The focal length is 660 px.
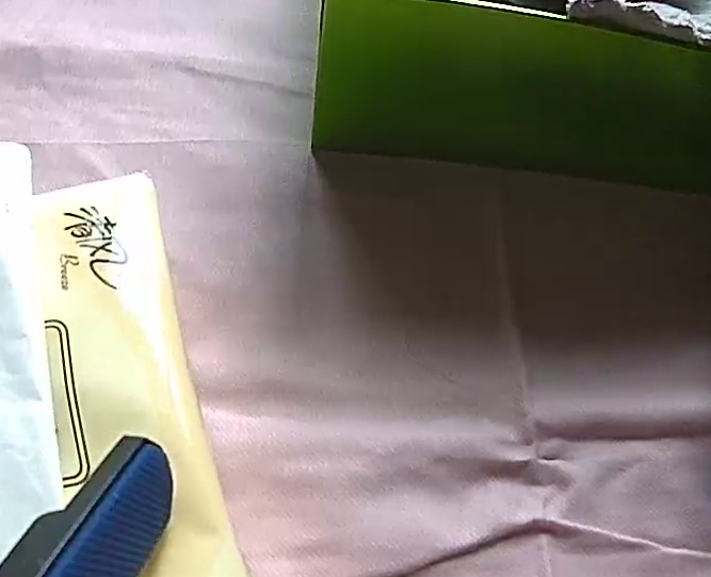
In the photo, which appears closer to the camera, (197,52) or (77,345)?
(77,345)

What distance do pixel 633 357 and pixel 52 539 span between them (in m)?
0.18

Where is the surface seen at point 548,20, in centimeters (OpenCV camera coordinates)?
(5.7, -8.1, 17.9)

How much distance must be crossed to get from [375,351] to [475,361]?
0.03m

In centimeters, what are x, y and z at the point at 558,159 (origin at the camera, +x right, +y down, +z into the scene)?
(7.5, -4.8, 23.2)

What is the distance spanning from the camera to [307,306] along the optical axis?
0.20 meters

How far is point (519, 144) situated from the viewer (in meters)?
0.23

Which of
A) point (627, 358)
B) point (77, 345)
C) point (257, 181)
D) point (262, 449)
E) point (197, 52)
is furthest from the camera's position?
point (197, 52)

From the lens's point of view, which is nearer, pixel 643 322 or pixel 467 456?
pixel 467 456

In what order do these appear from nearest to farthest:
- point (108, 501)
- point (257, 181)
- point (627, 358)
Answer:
1. point (108, 501)
2. point (627, 358)
3. point (257, 181)

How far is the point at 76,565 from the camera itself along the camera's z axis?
8.3cm

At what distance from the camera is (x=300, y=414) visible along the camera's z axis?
18.0cm

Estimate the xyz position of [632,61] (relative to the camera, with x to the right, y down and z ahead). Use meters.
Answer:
(0.088, -0.074, 0.188)

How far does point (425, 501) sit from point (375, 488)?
1.4cm

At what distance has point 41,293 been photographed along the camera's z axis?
0.439ft

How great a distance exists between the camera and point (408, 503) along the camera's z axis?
0.17 meters

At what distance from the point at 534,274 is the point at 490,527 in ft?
0.29

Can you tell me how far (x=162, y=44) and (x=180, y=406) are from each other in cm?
18.8

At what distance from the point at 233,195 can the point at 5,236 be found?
0.326 ft

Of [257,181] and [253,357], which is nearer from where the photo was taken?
[253,357]

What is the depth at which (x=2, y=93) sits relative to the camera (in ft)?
0.76

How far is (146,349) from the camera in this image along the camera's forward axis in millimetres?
131

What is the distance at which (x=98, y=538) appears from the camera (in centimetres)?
9.0
